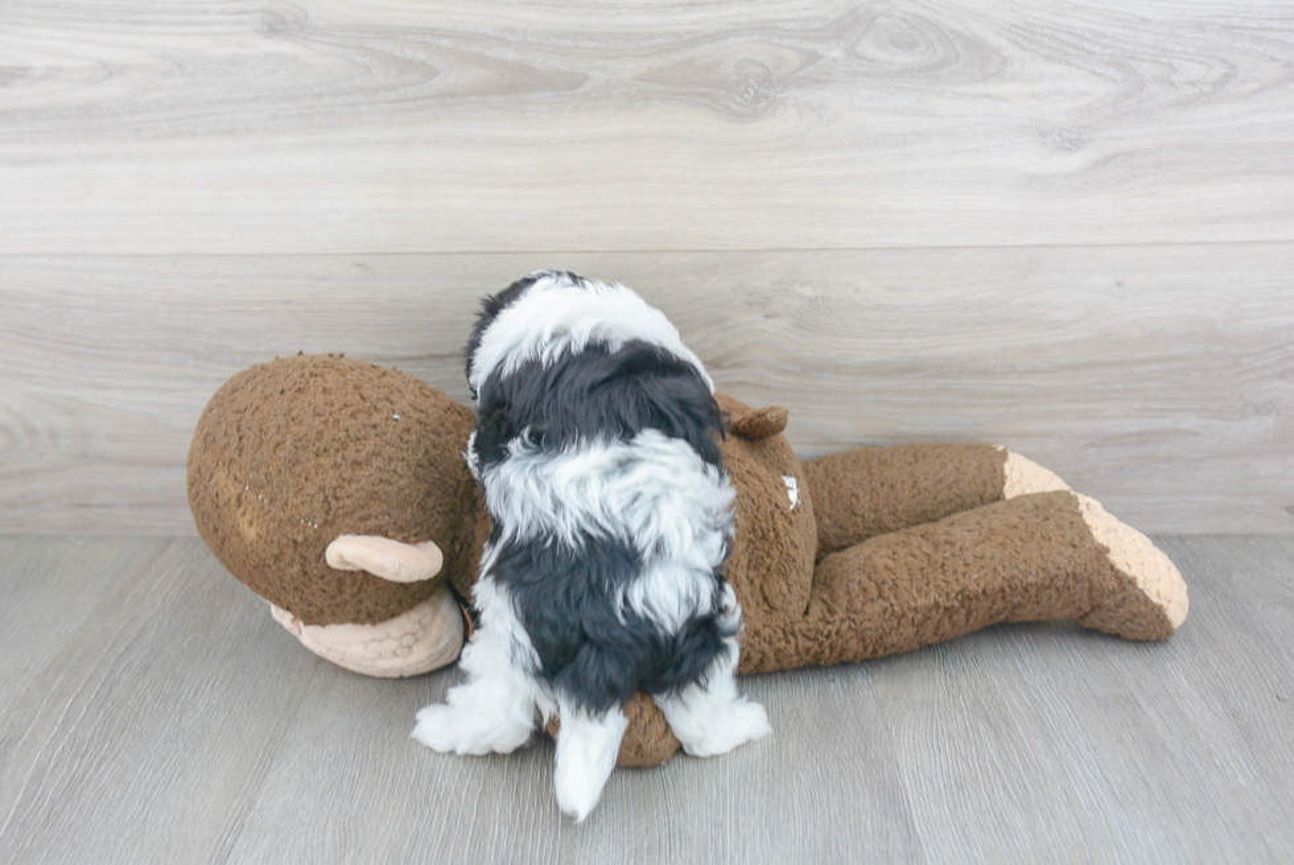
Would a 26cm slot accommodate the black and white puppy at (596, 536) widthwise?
yes

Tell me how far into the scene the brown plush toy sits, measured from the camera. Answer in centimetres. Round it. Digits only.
61

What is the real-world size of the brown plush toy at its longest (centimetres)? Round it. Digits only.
53

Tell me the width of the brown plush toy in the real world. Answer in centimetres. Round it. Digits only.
20

